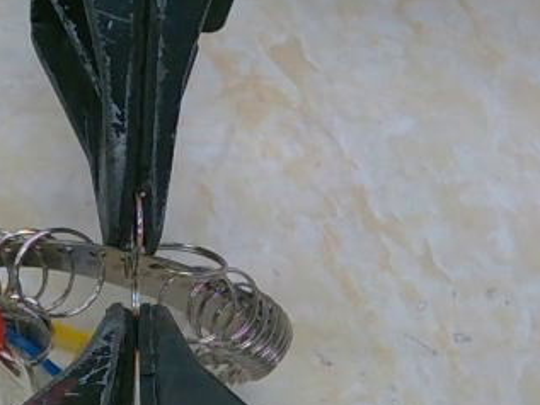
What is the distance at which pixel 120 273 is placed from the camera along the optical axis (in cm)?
16.3

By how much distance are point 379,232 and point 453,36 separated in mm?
190

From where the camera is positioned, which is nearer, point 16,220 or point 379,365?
point 16,220

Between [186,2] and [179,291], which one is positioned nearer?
[186,2]

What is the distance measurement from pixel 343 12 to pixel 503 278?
0.653 ft

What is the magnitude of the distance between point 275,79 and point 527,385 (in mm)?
214

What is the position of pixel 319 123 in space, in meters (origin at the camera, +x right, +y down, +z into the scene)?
(0.027, -0.046, 0.400)

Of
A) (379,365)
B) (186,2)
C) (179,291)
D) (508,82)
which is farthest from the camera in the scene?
(508,82)

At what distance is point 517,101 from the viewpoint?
480 mm

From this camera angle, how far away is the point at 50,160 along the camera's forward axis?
1.042 ft

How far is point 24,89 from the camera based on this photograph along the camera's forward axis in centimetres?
33.4

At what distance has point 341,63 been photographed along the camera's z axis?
0.434 meters

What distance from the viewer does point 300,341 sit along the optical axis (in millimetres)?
320

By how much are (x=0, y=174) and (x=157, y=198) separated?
177 mm

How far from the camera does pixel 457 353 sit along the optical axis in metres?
0.352

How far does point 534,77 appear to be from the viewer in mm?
501

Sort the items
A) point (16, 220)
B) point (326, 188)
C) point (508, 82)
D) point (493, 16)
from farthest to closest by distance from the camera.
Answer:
point (493, 16) → point (508, 82) → point (326, 188) → point (16, 220)

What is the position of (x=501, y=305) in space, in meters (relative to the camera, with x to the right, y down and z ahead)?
(0.122, 0.056, 0.379)

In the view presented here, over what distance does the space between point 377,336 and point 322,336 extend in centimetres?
3.0

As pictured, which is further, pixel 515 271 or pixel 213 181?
pixel 515 271

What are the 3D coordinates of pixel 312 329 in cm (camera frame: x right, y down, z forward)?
(2.0, 6.1, 32.6)

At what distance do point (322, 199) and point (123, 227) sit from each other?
22.1cm

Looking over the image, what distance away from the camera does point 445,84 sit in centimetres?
46.1
